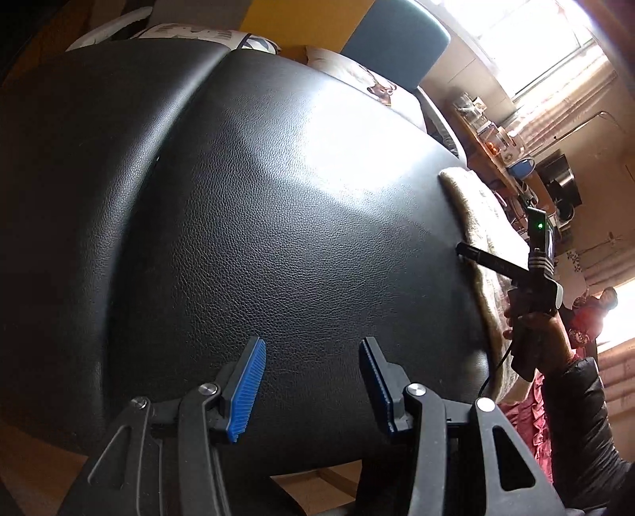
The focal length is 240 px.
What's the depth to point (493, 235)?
Approximately 37.2 centimetres
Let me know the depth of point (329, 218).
Approximately 21.7 centimetres
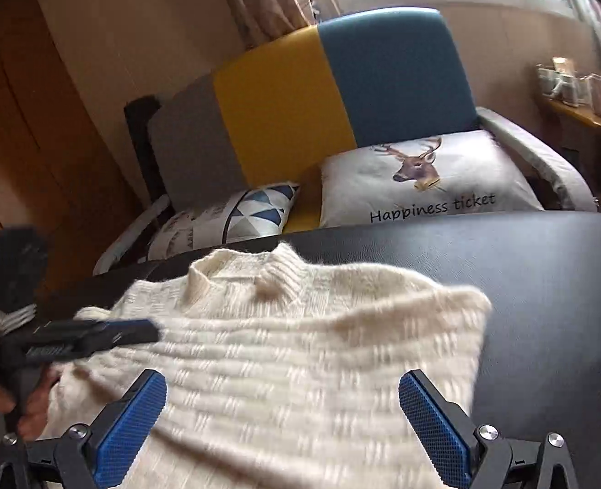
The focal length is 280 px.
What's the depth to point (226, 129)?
Approximately 87.7 centimetres
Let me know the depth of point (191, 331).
Approximately 24.0 centimetres
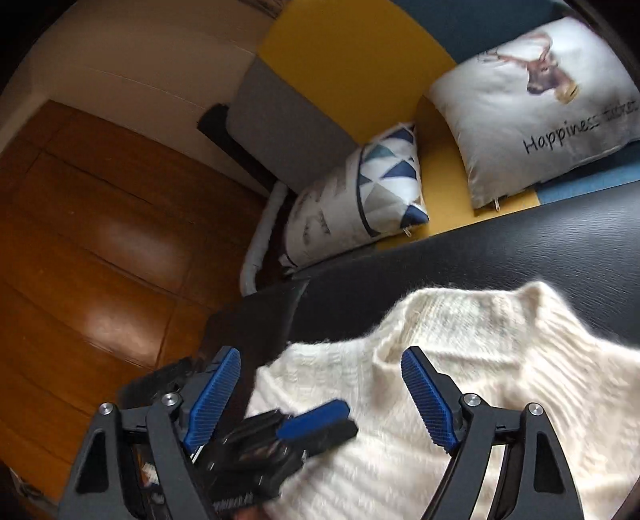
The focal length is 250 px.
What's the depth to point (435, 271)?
Approximately 17.5 centimetres
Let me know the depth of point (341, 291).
Approximately 26.8 centimetres
